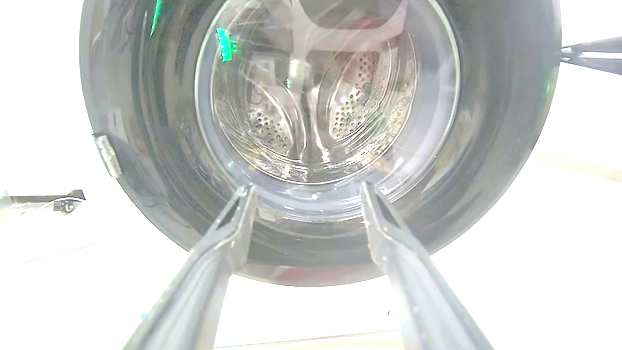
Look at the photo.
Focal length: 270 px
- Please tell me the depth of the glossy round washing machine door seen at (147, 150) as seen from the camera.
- roughly 29.1cm
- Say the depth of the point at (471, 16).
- roughly 26.3cm
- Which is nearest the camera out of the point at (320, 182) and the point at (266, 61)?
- the point at (266, 61)
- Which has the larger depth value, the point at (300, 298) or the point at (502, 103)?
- the point at (300, 298)
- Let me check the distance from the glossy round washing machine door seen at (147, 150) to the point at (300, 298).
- roughly 33.7cm
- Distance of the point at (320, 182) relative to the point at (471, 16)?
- roughly 27.1cm
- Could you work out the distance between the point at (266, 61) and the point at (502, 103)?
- roughly 28.2cm
